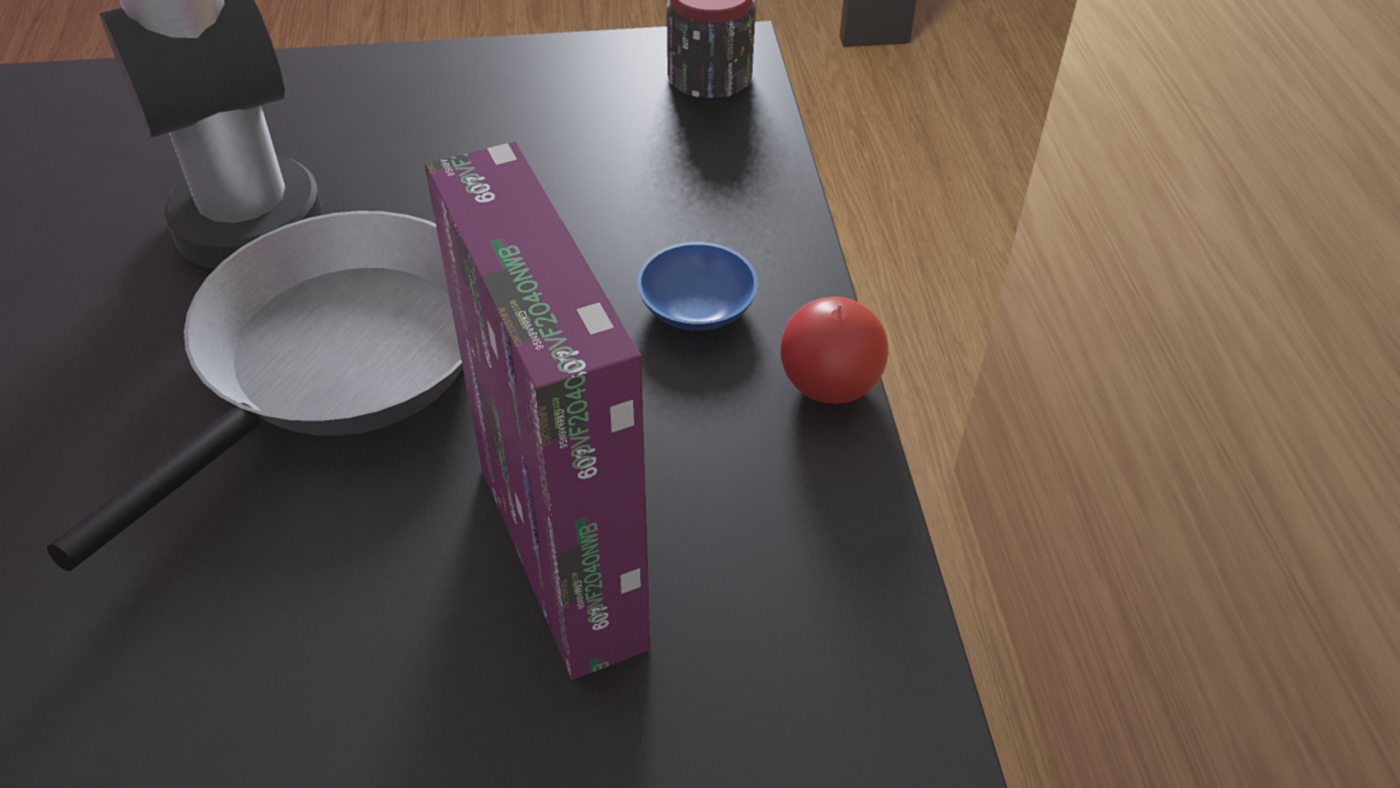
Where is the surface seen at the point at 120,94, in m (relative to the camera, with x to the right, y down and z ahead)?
(-0.588, -0.304, 1.249)

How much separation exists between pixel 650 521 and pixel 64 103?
2.599ft

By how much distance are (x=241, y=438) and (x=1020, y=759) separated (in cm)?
119.7

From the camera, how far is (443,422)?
3.144ft

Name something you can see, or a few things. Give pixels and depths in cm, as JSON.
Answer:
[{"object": "bowl", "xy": [697, 285], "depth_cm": 106.2}, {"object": "box", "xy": [549, 402], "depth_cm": 61.1}]

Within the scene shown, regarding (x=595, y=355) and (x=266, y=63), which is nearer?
(x=595, y=355)

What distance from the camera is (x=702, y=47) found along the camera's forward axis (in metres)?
1.21

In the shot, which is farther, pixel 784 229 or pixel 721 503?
pixel 784 229

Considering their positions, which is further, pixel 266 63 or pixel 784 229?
pixel 784 229

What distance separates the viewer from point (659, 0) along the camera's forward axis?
3.02 meters

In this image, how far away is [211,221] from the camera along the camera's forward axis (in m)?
1.06

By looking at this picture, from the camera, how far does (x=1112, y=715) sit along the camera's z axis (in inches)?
57.92

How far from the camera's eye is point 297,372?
0.99 metres

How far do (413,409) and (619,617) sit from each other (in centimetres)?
27.4

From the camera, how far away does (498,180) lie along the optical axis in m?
0.71

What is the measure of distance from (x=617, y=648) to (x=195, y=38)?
56.6 cm

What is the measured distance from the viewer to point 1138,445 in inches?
52.80

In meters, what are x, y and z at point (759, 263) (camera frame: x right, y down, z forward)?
(0.053, -0.115, 1.088)
